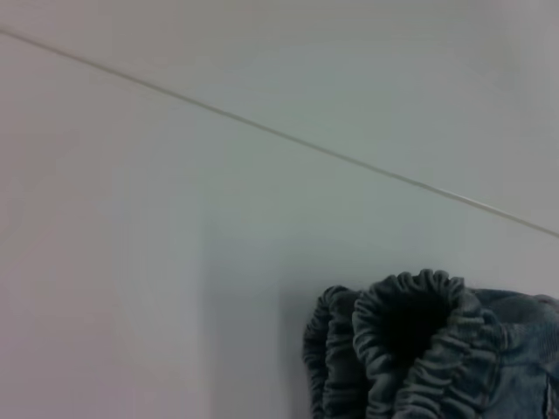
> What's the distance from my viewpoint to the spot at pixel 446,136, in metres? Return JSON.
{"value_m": 0.39}
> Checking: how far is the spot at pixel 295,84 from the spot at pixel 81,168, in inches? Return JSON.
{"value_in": 7}
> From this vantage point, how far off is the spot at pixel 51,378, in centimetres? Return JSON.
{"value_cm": 18}
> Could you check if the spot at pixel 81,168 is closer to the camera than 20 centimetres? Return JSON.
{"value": false}
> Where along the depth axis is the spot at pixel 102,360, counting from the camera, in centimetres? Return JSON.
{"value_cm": 19}
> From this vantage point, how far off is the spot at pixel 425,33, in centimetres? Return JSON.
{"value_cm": 50}
